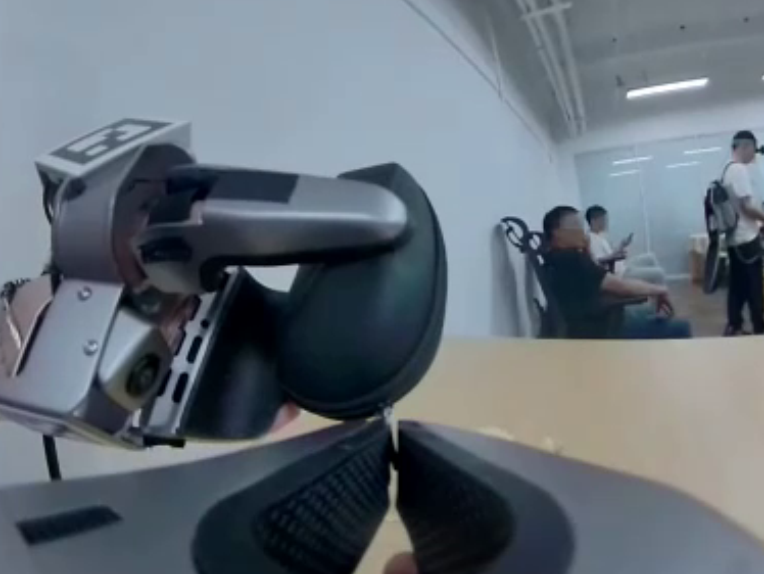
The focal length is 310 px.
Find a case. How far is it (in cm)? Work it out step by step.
Location: (356, 280)
Endpoints: (310, 268), (442, 327)
Apparent size = sqrt((442 - 310)^2 + (327 - 268)^2) = 145 px
Actual size ≈ 5.4 cm
Depth = focal length * actual size / apparent size = 310 * 5.4 / 145 = 11.5 cm
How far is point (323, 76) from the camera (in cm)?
72.8
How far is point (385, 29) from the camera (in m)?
0.968
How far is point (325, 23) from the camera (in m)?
0.738
